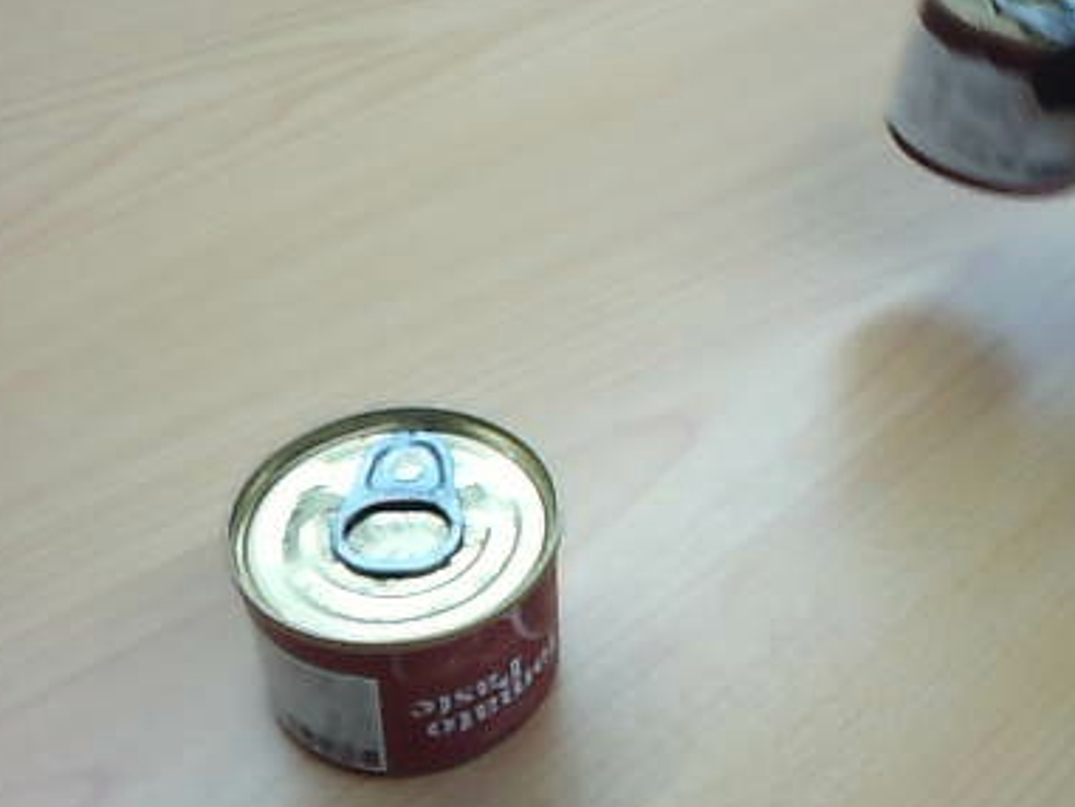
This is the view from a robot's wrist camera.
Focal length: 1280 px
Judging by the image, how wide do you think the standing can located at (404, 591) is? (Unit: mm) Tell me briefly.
The breadth of the standing can located at (404, 591) is about 51 mm.

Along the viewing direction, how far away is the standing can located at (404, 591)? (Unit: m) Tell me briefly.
The standing can located at (404, 591) is at a depth of 0.203 m.

